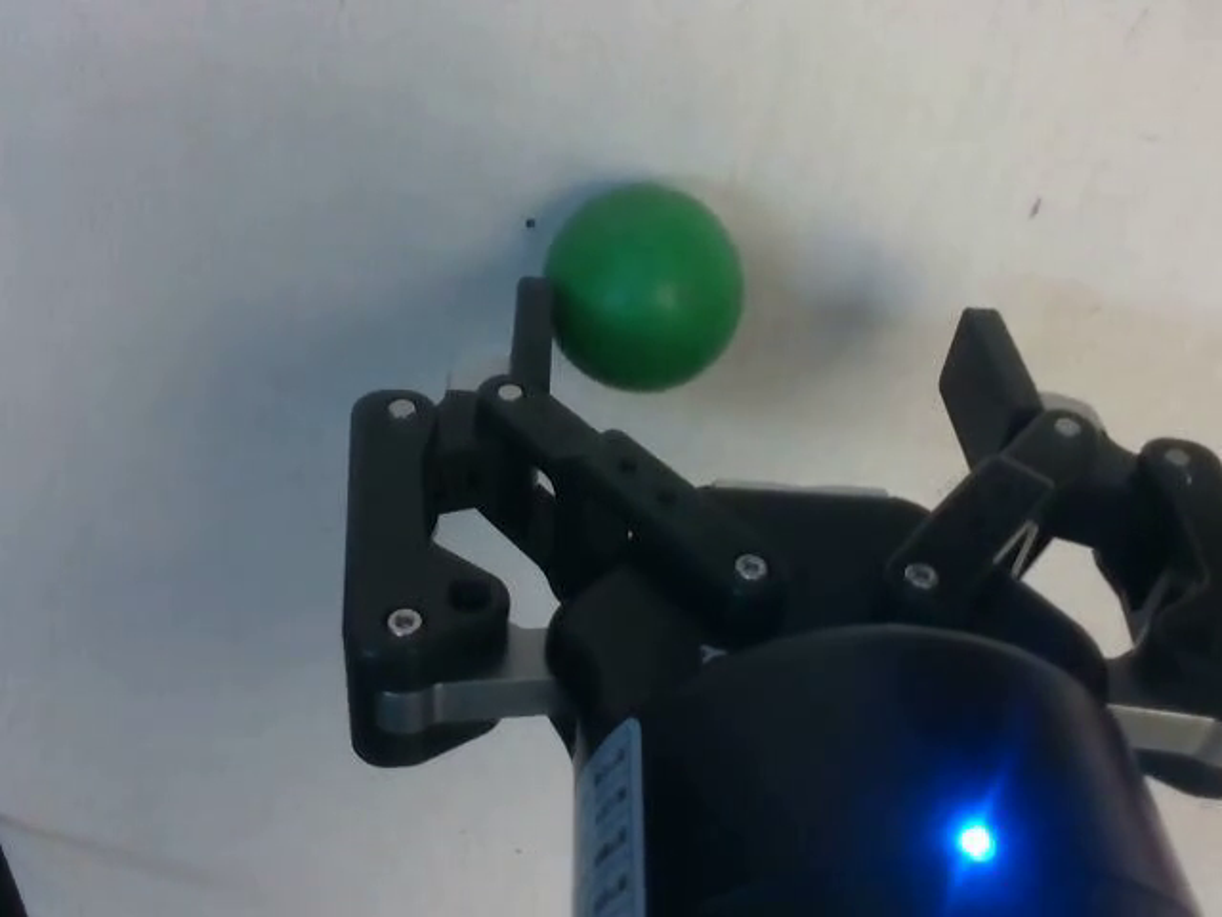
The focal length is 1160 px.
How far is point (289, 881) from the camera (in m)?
0.476
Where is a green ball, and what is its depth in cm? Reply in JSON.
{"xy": [646, 285], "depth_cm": 23.0}
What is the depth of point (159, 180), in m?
0.260
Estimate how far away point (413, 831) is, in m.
0.450
